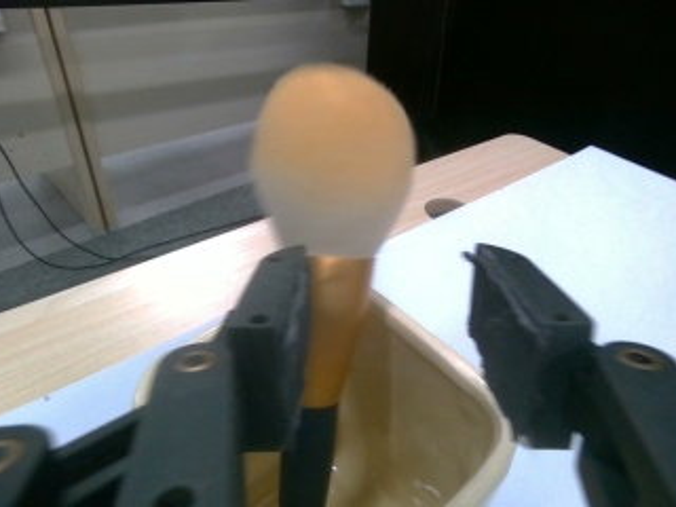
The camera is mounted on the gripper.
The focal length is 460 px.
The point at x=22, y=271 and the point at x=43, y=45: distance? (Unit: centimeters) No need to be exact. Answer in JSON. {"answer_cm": 58}
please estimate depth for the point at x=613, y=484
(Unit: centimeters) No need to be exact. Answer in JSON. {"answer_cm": 6}
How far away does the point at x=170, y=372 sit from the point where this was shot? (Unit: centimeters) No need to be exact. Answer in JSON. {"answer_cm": 7}
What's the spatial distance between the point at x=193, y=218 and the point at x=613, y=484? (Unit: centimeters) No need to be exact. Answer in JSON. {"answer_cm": 152}
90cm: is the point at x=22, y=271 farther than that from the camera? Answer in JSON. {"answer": true}
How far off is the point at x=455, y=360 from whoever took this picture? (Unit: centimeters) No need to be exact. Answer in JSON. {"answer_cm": 13}
